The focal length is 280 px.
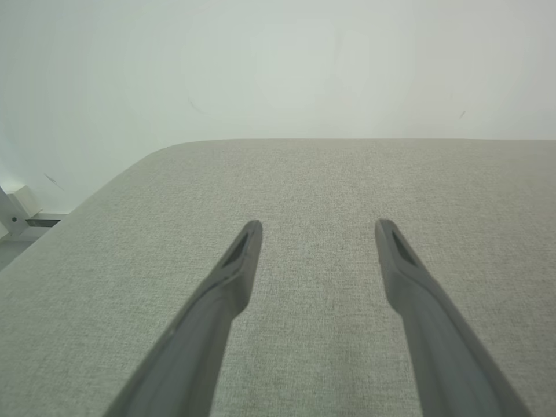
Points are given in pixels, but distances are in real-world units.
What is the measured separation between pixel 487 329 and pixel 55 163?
100.4 centimetres

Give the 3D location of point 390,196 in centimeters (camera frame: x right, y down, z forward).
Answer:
(11.7, -1.2, 28.0)

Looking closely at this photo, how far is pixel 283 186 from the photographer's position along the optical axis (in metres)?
0.323

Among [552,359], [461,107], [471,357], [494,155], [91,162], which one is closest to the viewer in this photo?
[471,357]

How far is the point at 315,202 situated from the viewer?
0.288m

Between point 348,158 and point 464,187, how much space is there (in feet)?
0.490

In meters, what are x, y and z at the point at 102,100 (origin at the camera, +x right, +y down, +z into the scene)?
(-0.403, -0.249, 0.705)

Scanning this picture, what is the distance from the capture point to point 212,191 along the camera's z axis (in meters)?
0.337

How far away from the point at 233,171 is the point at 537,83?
63.2 cm

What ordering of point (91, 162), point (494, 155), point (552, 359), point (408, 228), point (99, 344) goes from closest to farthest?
1. point (552, 359)
2. point (99, 344)
3. point (408, 228)
4. point (494, 155)
5. point (91, 162)

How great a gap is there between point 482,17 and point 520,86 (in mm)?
160

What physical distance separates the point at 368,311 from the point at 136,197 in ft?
0.989

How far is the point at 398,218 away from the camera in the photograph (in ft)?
0.822

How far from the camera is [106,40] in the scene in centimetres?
63.4

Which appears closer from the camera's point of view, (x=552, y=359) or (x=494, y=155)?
(x=552, y=359)

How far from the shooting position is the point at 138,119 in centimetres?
71.1

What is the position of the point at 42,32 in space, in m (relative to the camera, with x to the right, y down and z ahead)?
(-0.500, -0.376, 0.648)

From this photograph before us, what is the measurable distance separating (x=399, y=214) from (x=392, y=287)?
7.58 inches

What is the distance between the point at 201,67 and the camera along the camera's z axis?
626 millimetres

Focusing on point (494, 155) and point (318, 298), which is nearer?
point (318, 298)

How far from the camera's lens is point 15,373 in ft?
0.624

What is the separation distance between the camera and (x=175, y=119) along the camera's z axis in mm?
695
